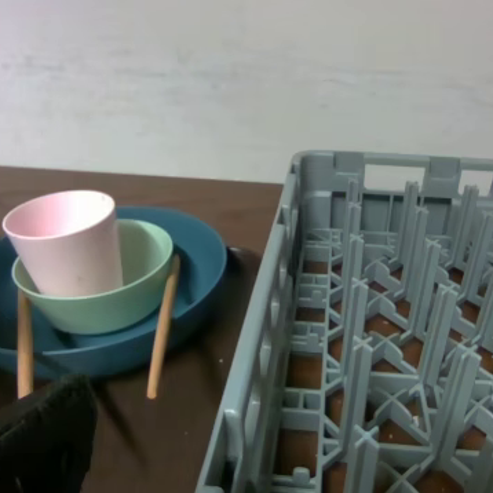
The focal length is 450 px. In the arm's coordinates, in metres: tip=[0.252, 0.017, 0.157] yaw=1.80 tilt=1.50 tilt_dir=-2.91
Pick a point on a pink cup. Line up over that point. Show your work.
Pink cup: at (72, 248)
Going straight down, the gripper lands: below the image
Gap right in the image ≈ -0.161 m
Gap up in the image ≈ 0.197 m
Image right, in the arm's axes = (cos(yaw), sin(yaw)) = (cos(1.80), sin(1.80)) = (-0.227, 0.974)
Image up, in the arm's axes = (-sin(yaw), cos(yaw)) = (-0.974, -0.227)
Move = gap right × image right + gap up × image up = -0.161 × (-0.227, 0.974) + 0.197 × (-0.974, -0.227) = (-0.155, -0.202) m
Target = tip + move = (0.252, 0.017) + (-0.155, -0.202) = (0.097, -0.185) m
Length of the move = √((-0.155)² + (-0.202)²) = 0.255 m
Lined up before moving (within 0.02 m)? 0.255 ≥ 0.02, so no
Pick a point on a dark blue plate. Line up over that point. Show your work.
Dark blue plate: at (99, 355)
Going straight down, the gripper lands: below the image
Gap right in the image ≈ -0.130 m
Gap up in the image ≈ 0.144 m
Image right, in the arm's axes = (cos(yaw), sin(yaw)) = (cos(1.80), sin(1.80)) = (-0.227, 0.974)
Image up, in the arm's axes = (-sin(yaw), cos(yaw)) = (-0.974, -0.227)
Move = gap right × image right + gap up × image up = -0.130 × (-0.227, 0.974) + 0.144 × (-0.974, -0.227) = (-0.111, -0.159) m
Target = tip + move = (0.252, 0.017) + (-0.111, -0.159) = (0.141, -0.142) m
Length of the move = √((-0.111)² + (-0.159)²) = 0.194 m
Lined up before moving (within 0.02 m)? 0.194 ≥ 0.02, so no
